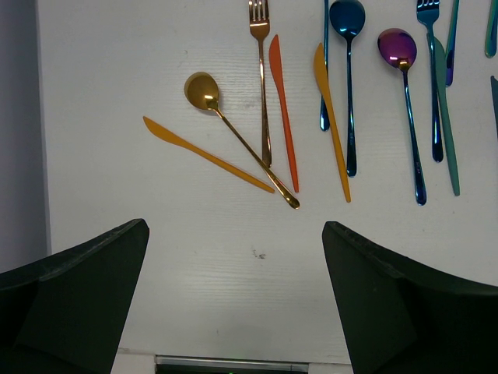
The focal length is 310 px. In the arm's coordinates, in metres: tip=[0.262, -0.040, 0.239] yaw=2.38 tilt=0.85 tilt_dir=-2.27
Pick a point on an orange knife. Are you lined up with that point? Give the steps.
Orange knife: at (154, 128)
Where the gripper would land if lowered straight down: (254, 199)
Offset right in the image: about -0.126 m
Offset up in the image: about 0.089 m
Image right, in the arm's axes = (cos(yaw), sin(yaw)) = (cos(2.38), sin(2.38)) = (-0.724, 0.690)
Image up, in the arm's axes = (-sin(yaw), cos(yaw)) = (-0.690, -0.724)
Move = offset right * image right + offset up * image up = -0.126 * (-0.724, 0.690) + 0.089 * (-0.690, -0.724) = (0.030, -0.151) m
Goal = tip + move = (0.262, -0.040) + (0.030, -0.151) = (0.292, -0.191) m
Distance to move = sqrt(0.030^2 + (-0.151)^2) = 0.154 m
Lined up (within 0.02 m)? 0.154 >= 0.02, so no
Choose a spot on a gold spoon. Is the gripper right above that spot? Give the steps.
Gold spoon: at (201, 87)
Where the gripper would land if lowered straight down: (254, 199)
Offset right in the image: about -0.064 m
Offset up in the image: about 0.134 m
Image right, in the arm's axes = (cos(yaw), sin(yaw)) = (cos(2.38), sin(2.38)) = (-0.724, 0.690)
Image up, in the arm's axes = (-sin(yaw), cos(yaw)) = (-0.690, -0.724)
Move = offset right * image right + offset up * image up = -0.064 * (-0.724, 0.690) + 0.134 * (-0.690, -0.724) = (-0.046, -0.141) m
Goal = tip + move = (0.262, -0.040) + (-0.046, -0.141) = (0.216, -0.181) m
Distance to move = sqrt((-0.046)^2 + (-0.141)^2) = 0.148 m
Lined up (within 0.02 m)? 0.148 >= 0.02, so no
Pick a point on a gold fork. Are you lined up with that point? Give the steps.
Gold fork: at (258, 19)
Where the gripper would land if lowered straight down: (254, 199)
Offset right in the image: about 0.004 m
Offset up in the image: about 0.213 m
Image right, in the arm's axes = (cos(yaw), sin(yaw)) = (cos(2.38), sin(2.38)) = (-0.724, 0.690)
Image up, in the arm's axes = (-sin(yaw), cos(yaw)) = (-0.690, -0.724)
Move = offset right * image right + offset up * image up = 0.004 * (-0.724, 0.690) + 0.213 * (-0.690, -0.724) = (-0.150, -0.151) m
Goal = tip + move = (0.262, -0.040) + (-0.150, -0.151) = (0.112, -0.191) m
Distance to move = sqrt((-0.150)^2 + (-0.151)^2) = 0.213 m
Lined up (within 0.02 m)? 0.213 >= 0.02, so no
